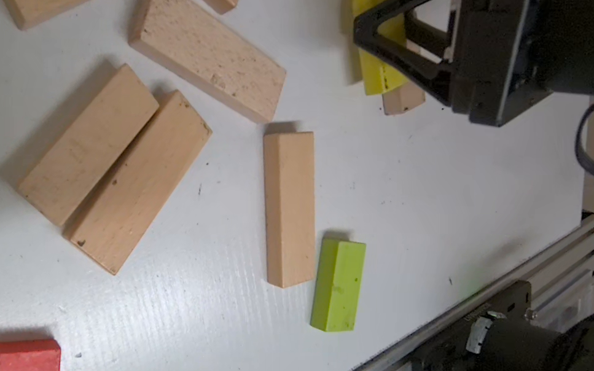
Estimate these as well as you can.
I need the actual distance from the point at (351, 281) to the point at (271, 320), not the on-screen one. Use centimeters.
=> 6.3 cm
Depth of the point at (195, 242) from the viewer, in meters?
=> 0.226 m
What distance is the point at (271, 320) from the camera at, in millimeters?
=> 270 mm
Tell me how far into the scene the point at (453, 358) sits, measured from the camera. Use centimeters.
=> 41.1 cm
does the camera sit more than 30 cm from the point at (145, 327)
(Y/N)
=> N
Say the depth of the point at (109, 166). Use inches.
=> 7.3 in
